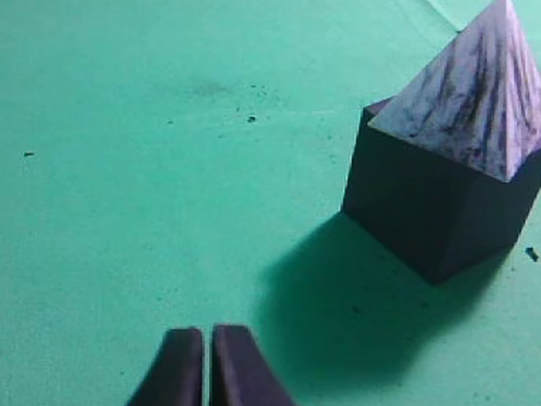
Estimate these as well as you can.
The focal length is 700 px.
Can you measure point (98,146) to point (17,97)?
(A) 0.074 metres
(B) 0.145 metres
A
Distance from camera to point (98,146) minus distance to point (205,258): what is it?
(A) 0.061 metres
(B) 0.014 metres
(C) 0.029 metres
A
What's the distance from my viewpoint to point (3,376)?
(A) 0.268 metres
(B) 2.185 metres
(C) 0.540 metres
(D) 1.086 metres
A
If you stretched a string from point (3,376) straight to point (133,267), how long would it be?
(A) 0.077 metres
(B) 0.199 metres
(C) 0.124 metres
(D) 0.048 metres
A
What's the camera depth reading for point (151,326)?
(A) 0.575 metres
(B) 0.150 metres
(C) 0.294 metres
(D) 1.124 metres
C
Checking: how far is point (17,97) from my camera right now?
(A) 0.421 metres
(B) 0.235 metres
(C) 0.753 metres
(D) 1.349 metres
A
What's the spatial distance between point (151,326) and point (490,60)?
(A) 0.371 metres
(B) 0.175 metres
B
